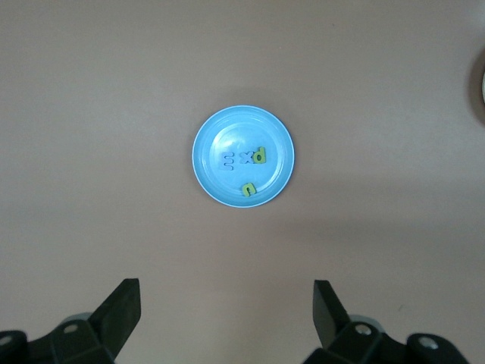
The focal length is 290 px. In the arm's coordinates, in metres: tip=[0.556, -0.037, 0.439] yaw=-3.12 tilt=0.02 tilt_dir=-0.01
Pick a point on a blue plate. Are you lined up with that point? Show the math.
Blue plate: at (243, 152)
Spot straight below the gripper: (244, 197)
Offset right in the image ≈ 0.000 m
Offset up in the image ≈ 0.091 m
Image right, in the arm's axes = (cos(yaw), sin(yaw)) = (cos(-3.12), sin(-3.12)) = (-1.000, -0.022)
Image up, in the arm's axes = (-sin(yaw), cos(yaw)) = (0.022, -1.000)
Move = offset right · image right + offset up · image up = 0.000 · (-1.000, -0.022) + 0.091 · (0.022, -1.000) = (0.002, -0.091) m
Goal = tip + move = (0.556, -0.037) + (0.002, -0.091) = (0.558, -0.128) m
Length of the move = √(0.002² + (-0.091)²) = 0.091 m
Lined up (within 0.02 m)? 0.091 ≥ 0.02, so no
